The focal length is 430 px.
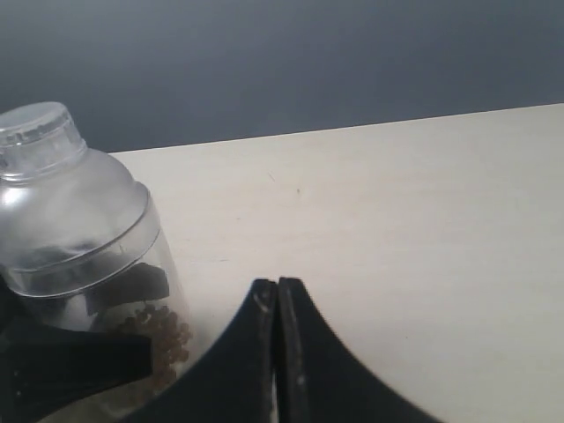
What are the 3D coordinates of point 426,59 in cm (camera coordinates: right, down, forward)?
(21.4, -19.9, 64.6)

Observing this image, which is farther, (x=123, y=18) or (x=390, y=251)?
(x=123, y=18)

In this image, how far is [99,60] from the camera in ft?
2.344

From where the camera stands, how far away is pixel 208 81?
723 mm

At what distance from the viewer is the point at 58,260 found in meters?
0.194

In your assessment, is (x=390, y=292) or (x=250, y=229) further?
(x=250, y=229)

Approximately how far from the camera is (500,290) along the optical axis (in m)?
0.312

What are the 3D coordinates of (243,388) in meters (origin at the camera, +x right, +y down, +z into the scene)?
(-0.006, 0.030, 0.068)

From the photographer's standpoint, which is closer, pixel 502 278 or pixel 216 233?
pixel 502 278

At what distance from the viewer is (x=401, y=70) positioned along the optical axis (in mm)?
665

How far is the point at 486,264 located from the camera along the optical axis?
1.079ft

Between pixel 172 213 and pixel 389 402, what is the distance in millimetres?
413

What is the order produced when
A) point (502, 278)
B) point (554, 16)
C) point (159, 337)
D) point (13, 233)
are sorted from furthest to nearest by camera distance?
point (554, 16)
point (502, 278)
point (159, 337)
point (13, 233)

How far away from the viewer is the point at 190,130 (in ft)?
2.700

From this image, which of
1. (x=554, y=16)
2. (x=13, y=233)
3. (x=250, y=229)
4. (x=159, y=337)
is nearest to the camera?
(x=13, y=233)

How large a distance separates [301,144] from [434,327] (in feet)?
0.944

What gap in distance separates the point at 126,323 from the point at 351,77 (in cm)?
54.8

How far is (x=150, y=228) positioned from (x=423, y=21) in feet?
1.753

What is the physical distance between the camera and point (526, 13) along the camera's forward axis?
1.897 feet

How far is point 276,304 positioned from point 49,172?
129 mm

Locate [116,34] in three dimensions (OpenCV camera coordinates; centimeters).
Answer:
(-25.2, -24.4, 67.3)

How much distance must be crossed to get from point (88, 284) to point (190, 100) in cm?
59.6

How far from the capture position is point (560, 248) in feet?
1.075
